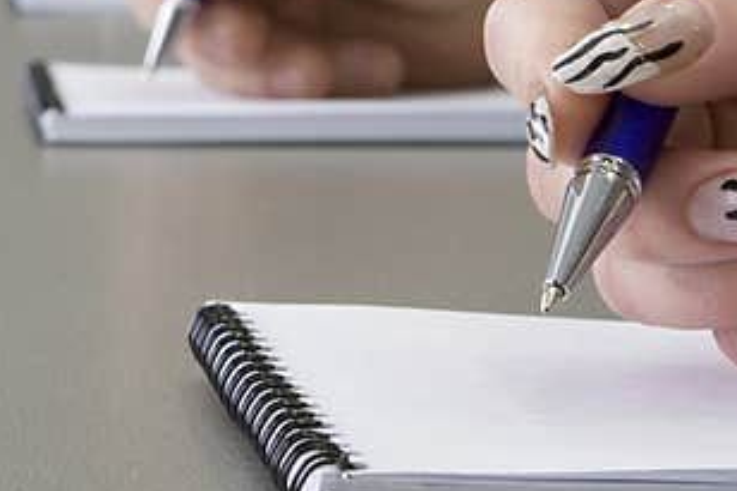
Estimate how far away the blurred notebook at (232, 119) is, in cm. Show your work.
Opposite edges: (31, 104), (517, 104)
Physical size ≈ 18.0 cm
Apparent size = 517 - 31 = 486 px
Focal length ≈ 2530 px
Distance from the camera = focal length × physical size / apparent size = 2530 × 18.0 / 486 = 93.7 cm
